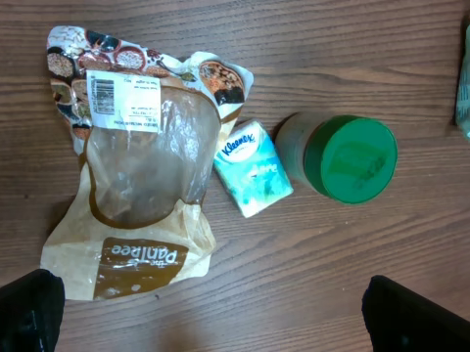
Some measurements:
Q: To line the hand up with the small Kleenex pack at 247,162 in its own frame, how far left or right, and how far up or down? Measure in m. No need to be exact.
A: Right 0.03 metres; down 0.04 metres
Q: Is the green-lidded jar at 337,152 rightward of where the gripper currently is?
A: Yes
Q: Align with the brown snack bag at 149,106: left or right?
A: Left
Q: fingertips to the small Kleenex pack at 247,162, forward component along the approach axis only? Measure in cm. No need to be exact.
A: 18 centimetres
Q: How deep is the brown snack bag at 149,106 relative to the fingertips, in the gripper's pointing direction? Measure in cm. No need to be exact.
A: 15 centimetres
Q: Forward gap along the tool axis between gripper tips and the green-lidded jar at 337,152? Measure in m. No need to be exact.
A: 0.14 metres
